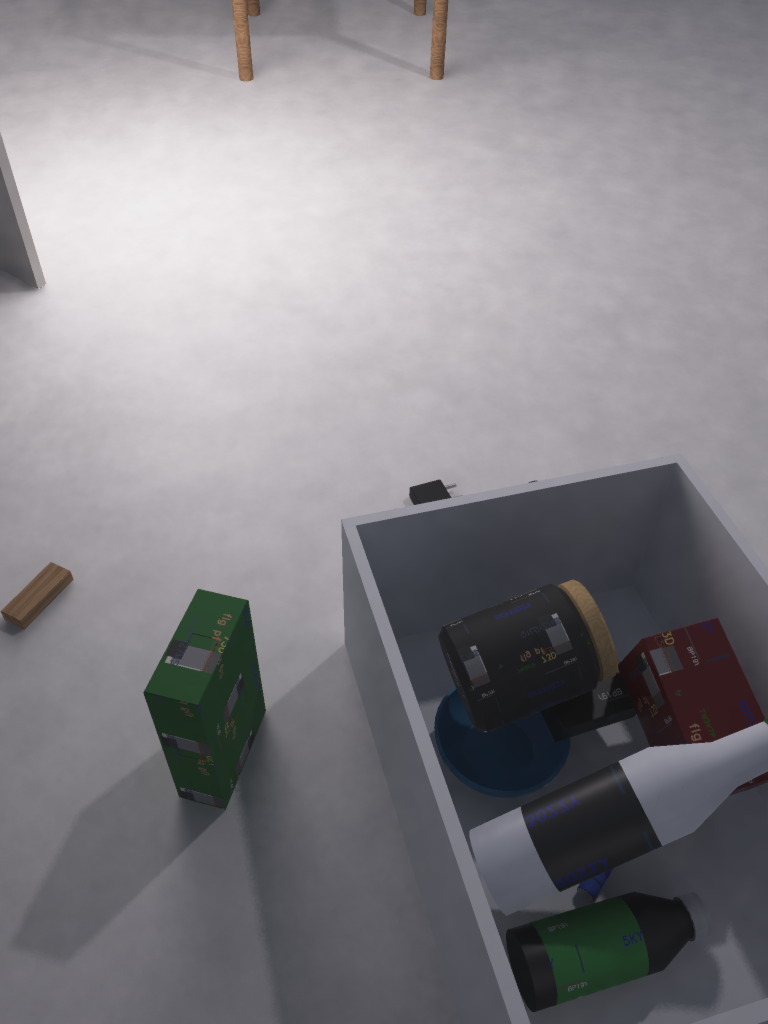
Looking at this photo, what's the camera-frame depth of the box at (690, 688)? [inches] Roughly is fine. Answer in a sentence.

It's about 25 inches away.

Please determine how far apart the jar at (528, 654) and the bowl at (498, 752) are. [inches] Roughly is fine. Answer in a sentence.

It comes to 5 inches.

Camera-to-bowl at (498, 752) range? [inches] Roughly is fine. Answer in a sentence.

The bowl at (498, 752) sits about 29 inches away.

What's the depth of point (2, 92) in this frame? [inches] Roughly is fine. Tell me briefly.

66 inches or so.

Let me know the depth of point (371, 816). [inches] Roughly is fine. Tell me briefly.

Around 28 inches.

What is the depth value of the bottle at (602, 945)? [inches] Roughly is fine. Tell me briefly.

Depth: 23 inches.

